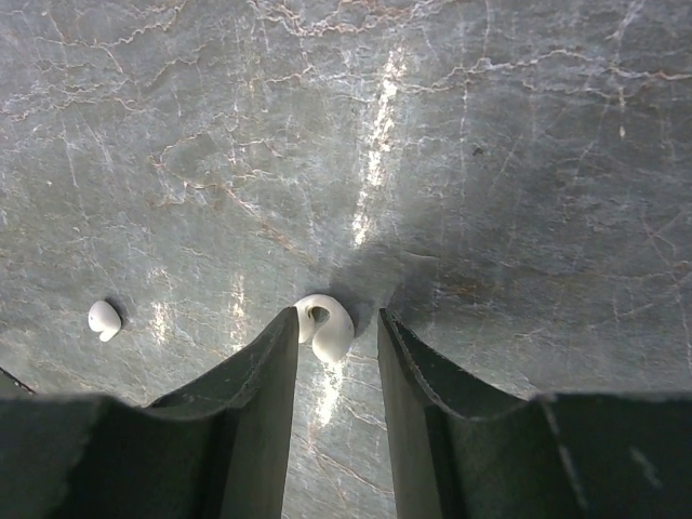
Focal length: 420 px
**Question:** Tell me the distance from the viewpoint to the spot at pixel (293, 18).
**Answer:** Roughly 12.4 centimeters.

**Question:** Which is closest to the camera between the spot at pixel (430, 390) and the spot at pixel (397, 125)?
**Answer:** The spot at pixel (430, 390).

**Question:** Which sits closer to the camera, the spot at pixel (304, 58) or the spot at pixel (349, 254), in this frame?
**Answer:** The spot at pixel (304, 58).

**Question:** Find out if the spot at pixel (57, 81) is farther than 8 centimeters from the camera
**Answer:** Yep.

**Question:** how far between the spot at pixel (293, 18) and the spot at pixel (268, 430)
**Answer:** Roughly 11.3 centimeters.

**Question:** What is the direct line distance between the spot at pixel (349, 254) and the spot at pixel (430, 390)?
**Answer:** Roughly 7.5 centimeters.

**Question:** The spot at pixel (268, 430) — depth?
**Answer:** Roughly 8.7 centimeters.

